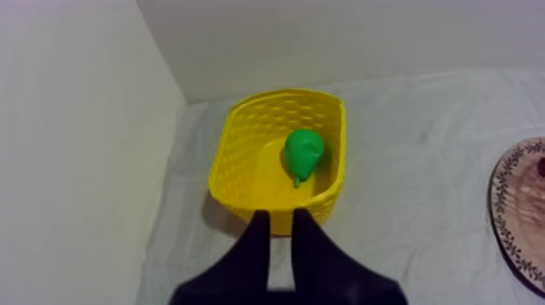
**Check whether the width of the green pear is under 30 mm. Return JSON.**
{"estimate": false}

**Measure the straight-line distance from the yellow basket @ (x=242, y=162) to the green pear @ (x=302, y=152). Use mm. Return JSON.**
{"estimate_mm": 107}

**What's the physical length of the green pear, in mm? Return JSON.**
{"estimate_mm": 92}

